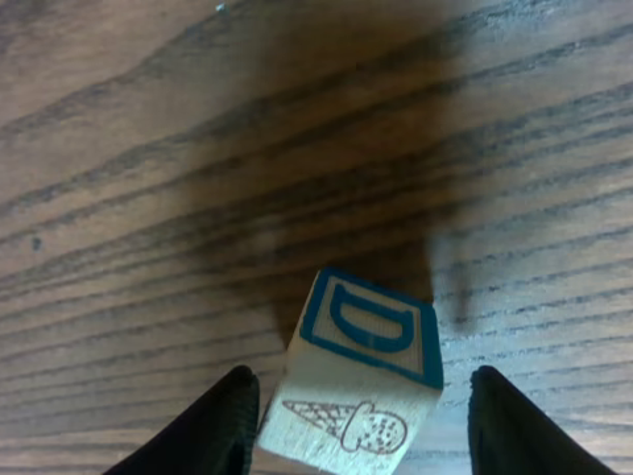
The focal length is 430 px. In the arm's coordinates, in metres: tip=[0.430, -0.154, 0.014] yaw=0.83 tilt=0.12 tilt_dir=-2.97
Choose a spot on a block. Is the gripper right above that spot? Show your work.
Block: pixel (354, 400)
Spot straight below the gripper: (353, 390)
Offset right in the picture ~ 0.002 m
Offset up in the picture ~ 0.010 m, after correcting for the viewing angle (in raw pixels, the point is below the landing spot)
Picture right, in the arm's axes = (cos(yaw), sin(yaw)) = (cos(0.83), sin(0.83)) = (0.675, 0.738)
Picture up, in the arm's axes = (-sin(yaw), cos(yaw)) = (-0.738, 0.675)
Move = offset right * picture right + offset up * picture up = 0.002 * (0.675, 0.738) + 0.010 * (-0.738, 0.675) = (-0.006, 0.008) m
Target = tip + move = (0.430, -0.154) + (-0.006, 0.008) = (0.424, -0.146) m
Distance to move = sqrt((-0.006)**2 + 0.008**2) = 0.010 m
Lined up (within 0.02 m)? 0.010 < 0.02, so yes
